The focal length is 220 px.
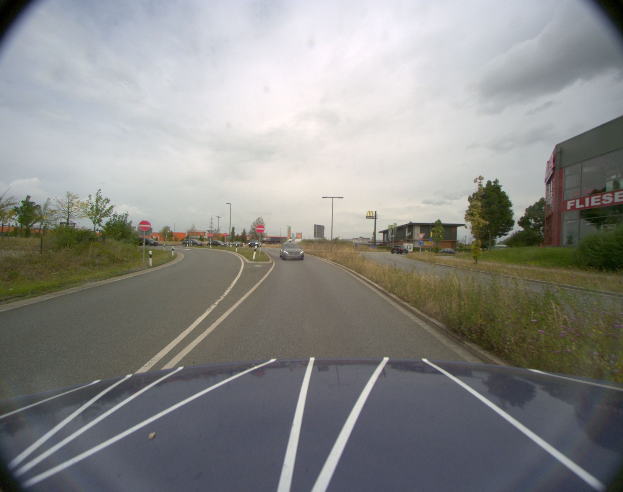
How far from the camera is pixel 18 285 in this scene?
30.4ft

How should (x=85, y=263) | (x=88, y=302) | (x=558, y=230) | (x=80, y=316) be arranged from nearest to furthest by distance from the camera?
(x=80, y=316) < (x=88, y=302) < (x=85, y=263) < (x=558, y=230)

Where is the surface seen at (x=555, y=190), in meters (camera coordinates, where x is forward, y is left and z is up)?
(22.99, -25.49, 6.04)

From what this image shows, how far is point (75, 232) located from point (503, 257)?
1369 inches

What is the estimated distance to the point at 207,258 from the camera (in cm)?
2125

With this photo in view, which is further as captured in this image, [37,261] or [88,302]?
[37,261]

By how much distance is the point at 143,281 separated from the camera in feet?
32.8

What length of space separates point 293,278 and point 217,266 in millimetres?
7036

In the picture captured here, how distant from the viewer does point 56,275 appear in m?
11.4

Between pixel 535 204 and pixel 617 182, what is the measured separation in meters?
19.4

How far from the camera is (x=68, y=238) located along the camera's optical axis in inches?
572

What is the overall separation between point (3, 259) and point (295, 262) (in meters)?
15.3

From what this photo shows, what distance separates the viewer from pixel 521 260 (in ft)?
58.9

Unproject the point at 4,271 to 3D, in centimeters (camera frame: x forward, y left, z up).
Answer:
(968, 1364, -100)

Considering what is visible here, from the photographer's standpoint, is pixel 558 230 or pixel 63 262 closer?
pixel 63 262

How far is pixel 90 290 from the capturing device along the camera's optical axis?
8333mm

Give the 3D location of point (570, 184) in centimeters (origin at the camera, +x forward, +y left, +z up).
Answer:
(2261, -2667, 657)

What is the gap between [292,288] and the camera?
319 inches

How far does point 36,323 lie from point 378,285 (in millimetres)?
9237

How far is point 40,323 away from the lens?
195 inches

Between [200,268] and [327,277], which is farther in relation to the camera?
[200,268]

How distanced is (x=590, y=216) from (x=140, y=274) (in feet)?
137

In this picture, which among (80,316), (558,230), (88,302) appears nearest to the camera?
(80,316)
